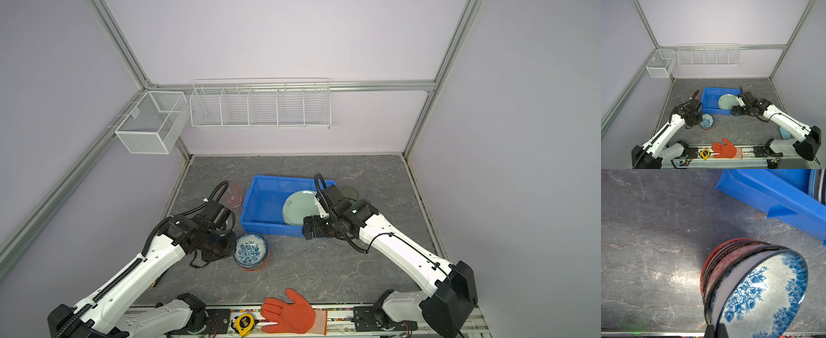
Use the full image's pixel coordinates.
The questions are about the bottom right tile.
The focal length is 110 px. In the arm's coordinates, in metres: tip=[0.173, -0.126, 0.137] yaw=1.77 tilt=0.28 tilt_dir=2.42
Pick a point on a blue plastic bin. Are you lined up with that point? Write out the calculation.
Blue plastic bin: pixel (793, 208)
Going straight down, the gripper lands at: (696, 275)
Error right in the picture ≈ 0.096 m
Error up in the picture ≈ 0.097 m
Picture right, in the arm's axes = (cos(yaw), sin(yaw)) = (cos(1.77), sin(1.77)) = (-0.198, 0.980)
Picture up, in the arm's axes = (-sin(yaw), cos(yaw)) = (-0.980, -0.198)
Move = error right × picture right + error up × picture up = 0.096 × (-0.198, 0.980) + 0.097 × (-0.980, -0.198) = (-0.114, 0.075) m
New position = tip + move = (0.173, -0.126) + (-0.114, 0.075) = (0.059, -0.051) m
Distance to move = √((-0.114)² + 0.075²) = 0.136 m
Lined up (within 0.02 m)? 0.136 ≥ 0.02, so no
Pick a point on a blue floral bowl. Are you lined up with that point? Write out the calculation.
Blue floral bowl: pixel (758, 298)
Going straight down, the gripper lands at: (696, 275)
Error right in the picture ≈ 0.079 m
Error up in the picture ≈ -0.009 m
Picture right, in the arm's axes = (cos(yaw), sin(yaw)) = (cos(1.77), sin(1.77)) = (-0.198, 0.980)
Picture up, in the arm's axes = (-sin(yaw), cos(yaw)) = (-0.980, -0.198)
Move = error right × picture right + error up × picture up = 0.079 × (-0.198, 0.980) + (-0.009) × (-0.980, -0.198) = (-0.007, 0.079) m
New position = tip + move = (0.173, -0.126) + (-0.007, 0.079) = (0.166, -0.047) m
Distance to move = √((-0.007)² + 0.079²) = 0.079 m
Lined up (within 0.02 m)? 0.079 ≥ 0.02, so no
